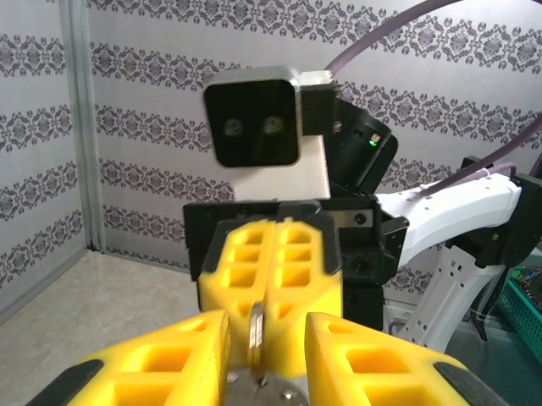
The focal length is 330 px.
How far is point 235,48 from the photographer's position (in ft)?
2.236

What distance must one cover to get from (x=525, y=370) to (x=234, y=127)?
0.884 m

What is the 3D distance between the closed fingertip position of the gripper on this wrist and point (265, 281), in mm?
22

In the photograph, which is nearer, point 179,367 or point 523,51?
point 179,367

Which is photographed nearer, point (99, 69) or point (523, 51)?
point (523, 51)

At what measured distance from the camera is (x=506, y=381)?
0.674 meters

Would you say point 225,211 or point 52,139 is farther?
point 52,139

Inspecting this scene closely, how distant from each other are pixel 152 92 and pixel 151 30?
0.420 feet

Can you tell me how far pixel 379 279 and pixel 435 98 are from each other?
615mm

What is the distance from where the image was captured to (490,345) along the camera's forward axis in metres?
0.761

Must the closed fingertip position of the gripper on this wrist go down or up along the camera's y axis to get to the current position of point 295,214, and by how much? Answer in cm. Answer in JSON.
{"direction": "up", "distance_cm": 3.0}

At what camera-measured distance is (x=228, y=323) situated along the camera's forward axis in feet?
0.297

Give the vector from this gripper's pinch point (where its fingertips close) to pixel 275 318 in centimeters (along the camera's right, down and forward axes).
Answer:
(0.2, 0.0, 0.6)

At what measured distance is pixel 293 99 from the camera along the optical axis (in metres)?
0.146

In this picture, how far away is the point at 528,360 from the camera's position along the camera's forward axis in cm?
73.2

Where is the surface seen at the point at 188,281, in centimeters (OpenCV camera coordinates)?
(-19.2, 18.8, 83.0)

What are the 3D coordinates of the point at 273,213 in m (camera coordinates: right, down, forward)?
(0.004, 0.004, 0.167)

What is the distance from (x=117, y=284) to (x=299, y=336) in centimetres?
78.8

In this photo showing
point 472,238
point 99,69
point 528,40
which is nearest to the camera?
point 472,238

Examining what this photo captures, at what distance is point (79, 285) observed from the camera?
2.502 ft

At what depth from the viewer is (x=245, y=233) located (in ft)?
0.463

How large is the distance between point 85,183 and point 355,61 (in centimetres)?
71.0

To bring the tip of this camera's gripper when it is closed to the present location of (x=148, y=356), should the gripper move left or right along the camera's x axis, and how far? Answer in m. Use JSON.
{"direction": "left", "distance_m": 0.026}

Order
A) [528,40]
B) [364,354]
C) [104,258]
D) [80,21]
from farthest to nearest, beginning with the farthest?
[104,258] > [80,21] > [528,40] > [364,354]

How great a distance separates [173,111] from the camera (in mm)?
761

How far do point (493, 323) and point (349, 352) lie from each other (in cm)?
96.8

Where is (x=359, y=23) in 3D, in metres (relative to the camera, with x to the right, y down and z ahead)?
(0.178, -0.346, 0.625)
